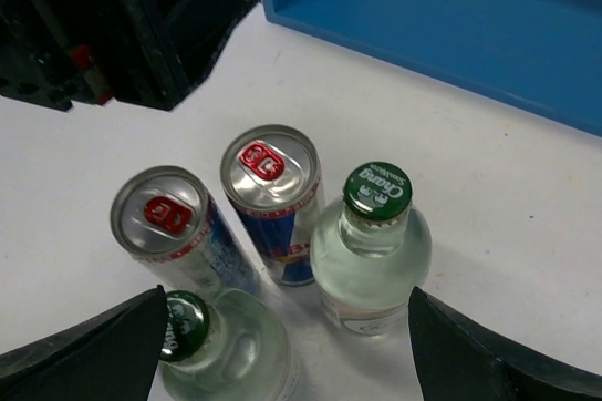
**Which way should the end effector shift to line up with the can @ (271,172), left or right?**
left

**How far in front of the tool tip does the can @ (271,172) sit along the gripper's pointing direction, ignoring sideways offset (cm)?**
9.0 cm

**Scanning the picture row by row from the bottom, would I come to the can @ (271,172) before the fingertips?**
no

